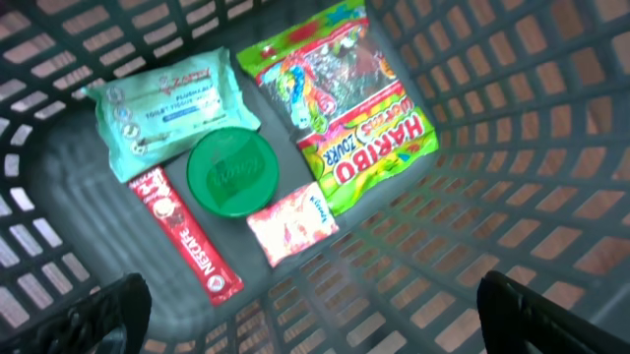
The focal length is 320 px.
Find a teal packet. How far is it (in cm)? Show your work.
Pixel: (162, 106)
Opposite edges: (101, 136), (238, 88)
Size in pixels = sqrt((238 - 101)^2 + (136 - 88)^2) = 145 px
Physical size ≈ 11.9 cm
Depth = focal length * physical size / size in pixels = 320 * 11.9 / 145 = 26.3 cm
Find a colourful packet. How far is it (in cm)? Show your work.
Pixel: (318, 65)
Opposite edges: (298, 26), (390, 175)
Size in pixels = sqrt((390 - 298)^2 + (175 - 26)^2) = 175 px
Physical size ≈ 17.6 cm
Depth = focal length * physical size / size in pixels = 320 * 17.6 / 175 = 32.2 cm
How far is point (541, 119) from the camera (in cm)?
24.0
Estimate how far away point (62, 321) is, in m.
0.066
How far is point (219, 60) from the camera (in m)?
0.281
